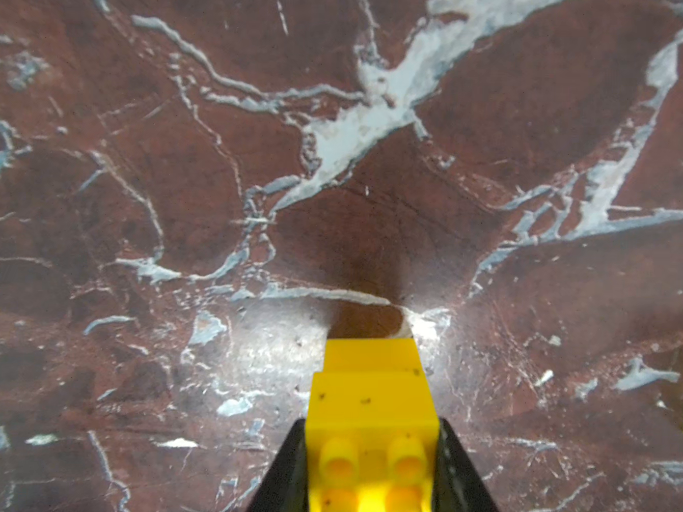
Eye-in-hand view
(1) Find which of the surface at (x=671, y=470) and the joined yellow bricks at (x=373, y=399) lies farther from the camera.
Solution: The surface at (x=671, y=470), I'd say.
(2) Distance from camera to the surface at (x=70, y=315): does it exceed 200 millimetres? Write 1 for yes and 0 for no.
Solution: 0
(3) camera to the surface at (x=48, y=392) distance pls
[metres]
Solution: The surface at (x=48, y=392) sits about 0.135 metres away.
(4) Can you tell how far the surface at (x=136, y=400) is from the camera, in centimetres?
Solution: 13.5 centimetres or so.
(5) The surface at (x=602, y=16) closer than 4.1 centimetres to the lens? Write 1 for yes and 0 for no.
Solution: 0
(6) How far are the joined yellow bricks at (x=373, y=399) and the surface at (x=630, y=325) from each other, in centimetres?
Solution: I get 10.4 centimetres.
